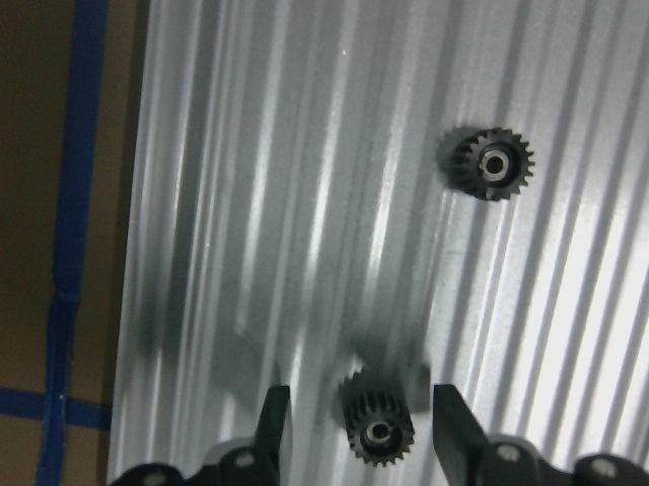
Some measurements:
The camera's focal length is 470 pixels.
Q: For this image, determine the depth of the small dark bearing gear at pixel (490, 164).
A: around 14.0 centimetres
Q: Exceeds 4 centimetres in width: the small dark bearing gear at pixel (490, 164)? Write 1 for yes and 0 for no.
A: 0
